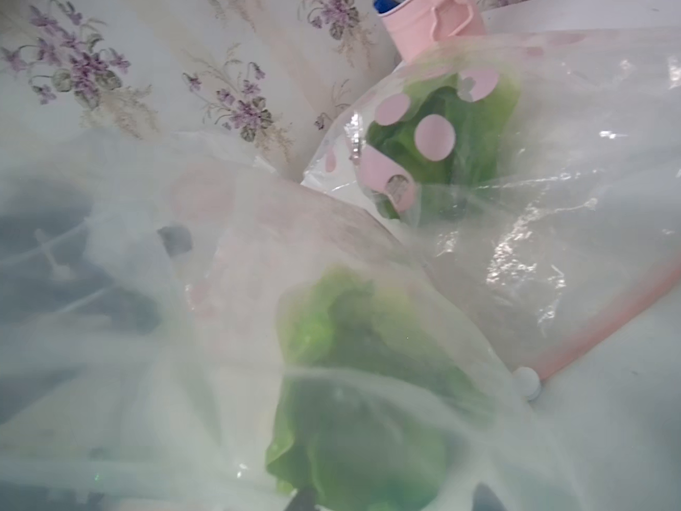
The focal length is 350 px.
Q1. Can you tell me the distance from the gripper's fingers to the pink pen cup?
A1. 39.2 cm

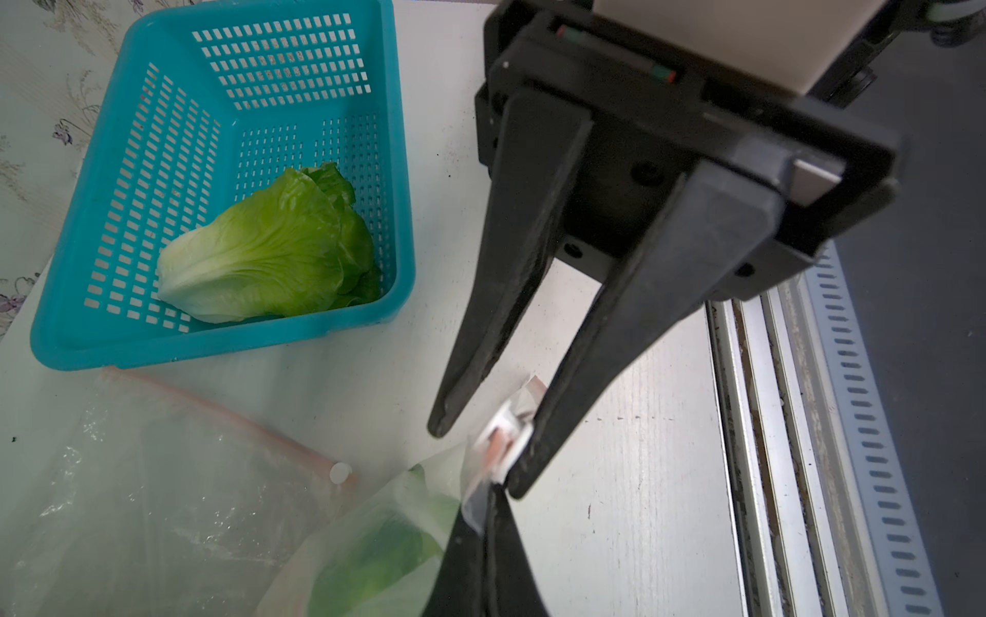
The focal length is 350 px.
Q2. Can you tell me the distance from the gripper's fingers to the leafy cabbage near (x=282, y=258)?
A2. 25.6 cm

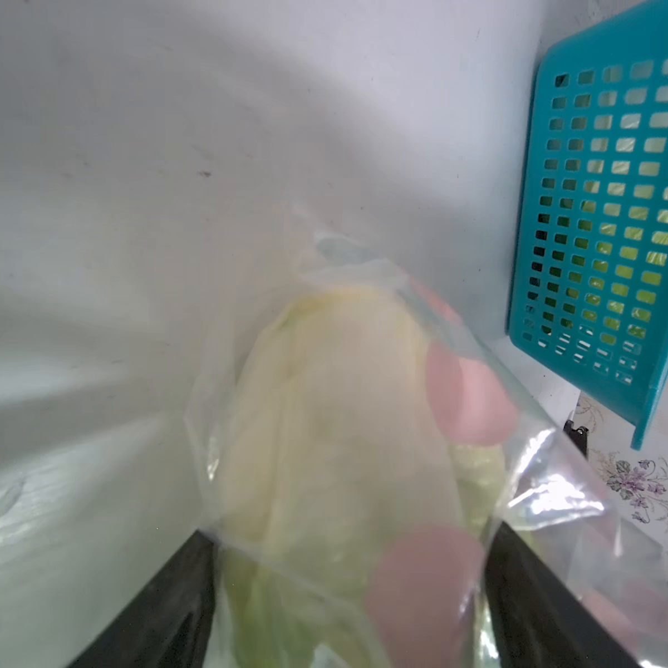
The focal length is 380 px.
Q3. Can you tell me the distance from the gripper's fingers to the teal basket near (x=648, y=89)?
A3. 23.5 cm

